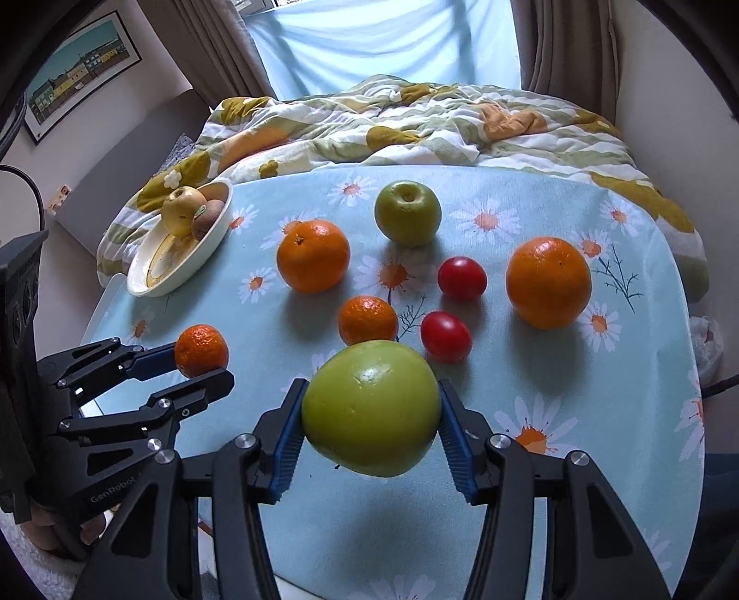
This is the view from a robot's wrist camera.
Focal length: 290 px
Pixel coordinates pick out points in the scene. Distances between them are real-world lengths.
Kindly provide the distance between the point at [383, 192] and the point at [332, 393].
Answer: around 16.1 centimeters
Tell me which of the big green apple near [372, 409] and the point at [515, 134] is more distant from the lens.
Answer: the point at [515, 134]
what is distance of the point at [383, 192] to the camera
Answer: around 19.9 centimeters
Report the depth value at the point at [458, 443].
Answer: around 8.2 centimeters
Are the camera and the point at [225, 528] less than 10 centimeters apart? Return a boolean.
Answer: true
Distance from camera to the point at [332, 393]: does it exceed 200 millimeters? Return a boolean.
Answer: false
